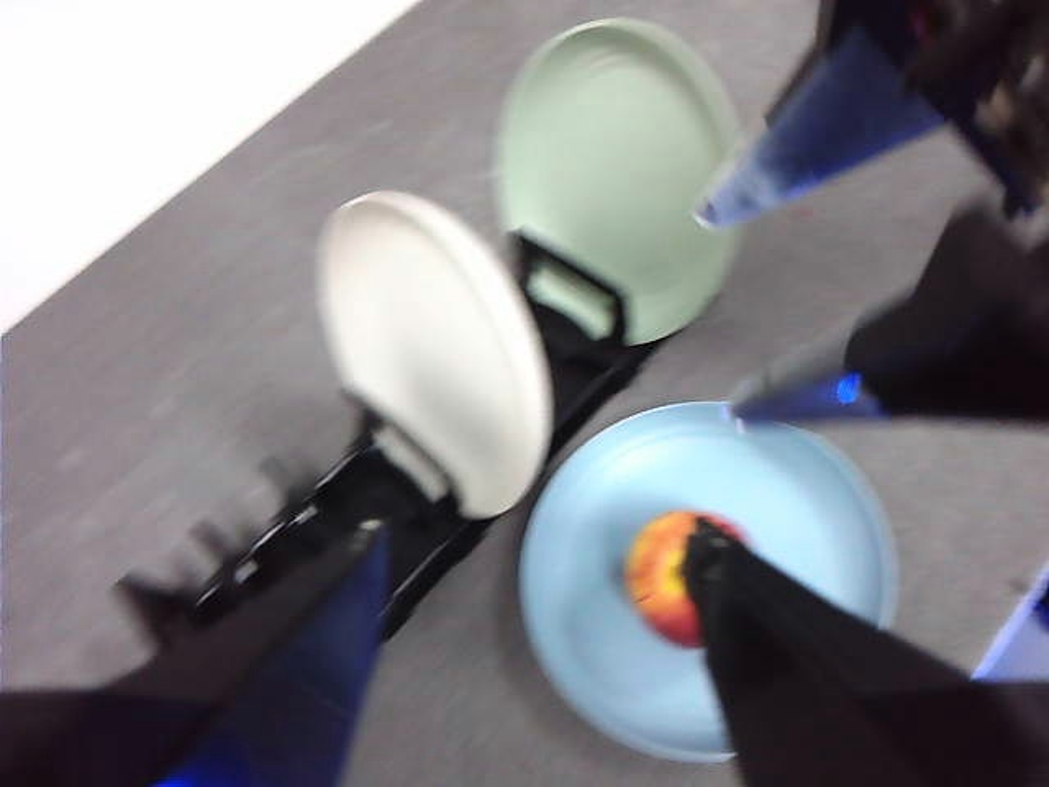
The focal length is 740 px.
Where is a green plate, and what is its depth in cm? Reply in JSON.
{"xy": [620, 127], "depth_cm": 48.6}
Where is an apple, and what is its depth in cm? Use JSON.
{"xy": [653, 573], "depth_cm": 38.6}
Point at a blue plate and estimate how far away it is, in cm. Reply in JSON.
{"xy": [807, 509], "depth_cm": 43.8}
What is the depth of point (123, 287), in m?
0.709
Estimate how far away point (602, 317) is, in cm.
52.4
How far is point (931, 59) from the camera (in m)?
0.173
